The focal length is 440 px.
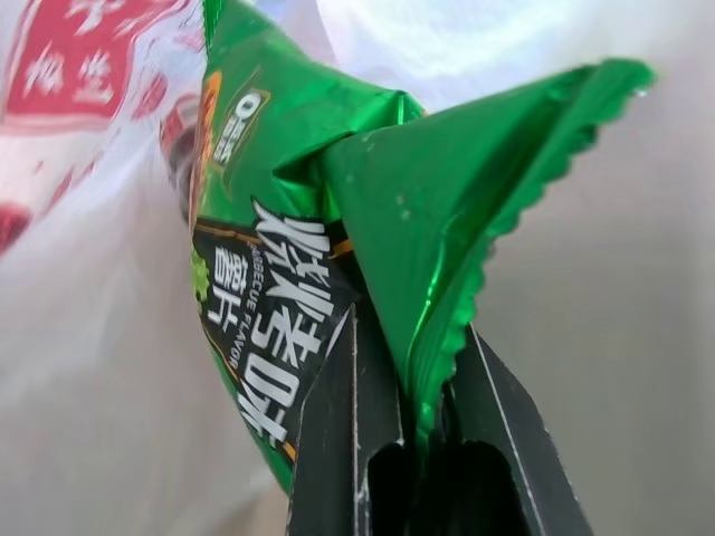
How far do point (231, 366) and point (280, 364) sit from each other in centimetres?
2.2

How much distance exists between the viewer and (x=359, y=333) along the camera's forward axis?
0.074 metres

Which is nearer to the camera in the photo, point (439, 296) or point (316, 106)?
point (439, 296)

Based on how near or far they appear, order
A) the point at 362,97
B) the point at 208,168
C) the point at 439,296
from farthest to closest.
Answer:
1. the point at 208,168
2. the point at 362,97
3. the point at 439,296

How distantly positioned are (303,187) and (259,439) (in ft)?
0.229

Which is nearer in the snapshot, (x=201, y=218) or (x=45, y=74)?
(x=201, y=218)

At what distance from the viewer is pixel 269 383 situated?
0.113m

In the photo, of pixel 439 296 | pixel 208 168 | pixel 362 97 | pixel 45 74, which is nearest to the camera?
pixel 439 296

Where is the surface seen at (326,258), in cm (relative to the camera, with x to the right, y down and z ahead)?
(-0.5, -0.2, 9.6)

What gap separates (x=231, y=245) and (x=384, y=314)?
6.5 centimetres

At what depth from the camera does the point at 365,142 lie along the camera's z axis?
77 mm

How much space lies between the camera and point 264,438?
0.381ft

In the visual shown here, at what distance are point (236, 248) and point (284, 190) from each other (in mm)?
31

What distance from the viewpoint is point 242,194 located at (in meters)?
0.109

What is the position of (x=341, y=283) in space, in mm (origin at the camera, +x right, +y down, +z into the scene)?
(-2, 3, 95)

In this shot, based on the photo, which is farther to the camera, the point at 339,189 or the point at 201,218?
the point at 201,218

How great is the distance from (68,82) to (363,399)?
0.405 meters

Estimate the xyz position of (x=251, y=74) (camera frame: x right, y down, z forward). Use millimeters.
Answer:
(-26, -51, 117)

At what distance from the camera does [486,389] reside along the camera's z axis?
0.065 m

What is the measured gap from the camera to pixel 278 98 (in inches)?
4.07

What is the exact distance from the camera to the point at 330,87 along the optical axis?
3.77 inches

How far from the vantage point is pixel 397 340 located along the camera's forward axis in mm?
66

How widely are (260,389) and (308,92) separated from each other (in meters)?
0.074
